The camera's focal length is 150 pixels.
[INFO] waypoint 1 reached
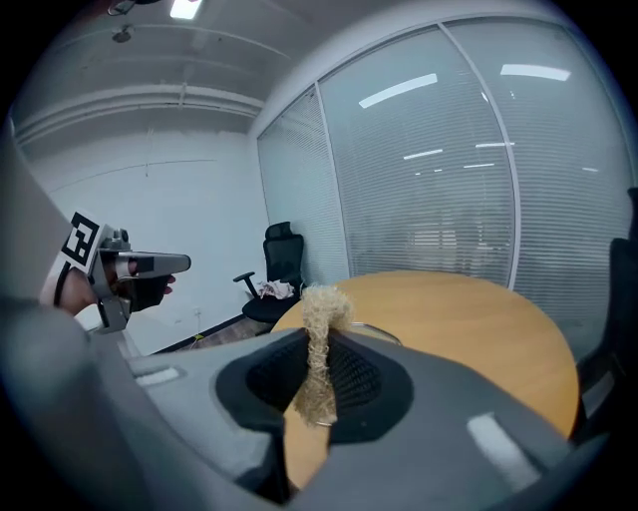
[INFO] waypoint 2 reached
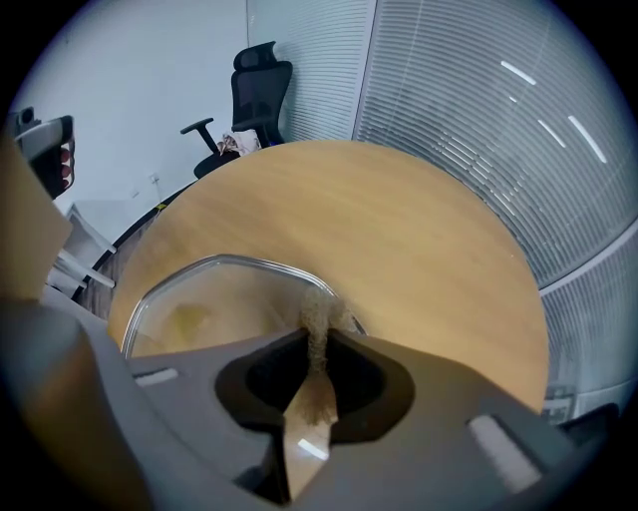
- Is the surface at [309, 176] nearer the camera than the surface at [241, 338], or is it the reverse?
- It's the surface at [241, 338].
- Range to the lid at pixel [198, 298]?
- 0.4 feet from the camera.
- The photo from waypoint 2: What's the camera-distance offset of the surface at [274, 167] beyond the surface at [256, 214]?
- 0.2 feet more distance.
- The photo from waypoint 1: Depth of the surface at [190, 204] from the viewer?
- That's 4.6 feet.
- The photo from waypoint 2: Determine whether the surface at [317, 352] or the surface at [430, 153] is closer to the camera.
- The surface at [317, 352] is nearer the lens.
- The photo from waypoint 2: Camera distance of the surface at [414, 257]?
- The surface at [414, 257] sits about 0.6 feet away.
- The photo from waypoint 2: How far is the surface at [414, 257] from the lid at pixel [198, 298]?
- They're about 0.9 feet apart.
